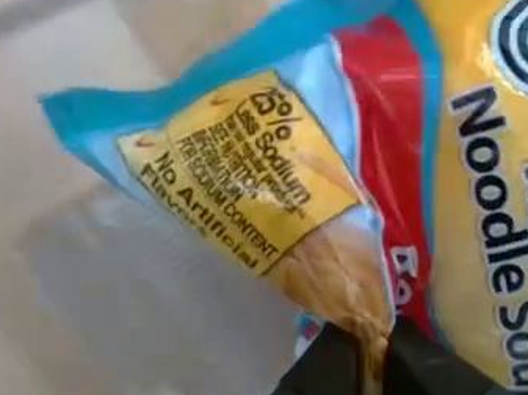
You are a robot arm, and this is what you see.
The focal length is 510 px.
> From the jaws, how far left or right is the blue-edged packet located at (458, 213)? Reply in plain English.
The left-right offset of the blue-edged packet located at (458, 213) with respect to the end effector is 1.5 cm to the right.
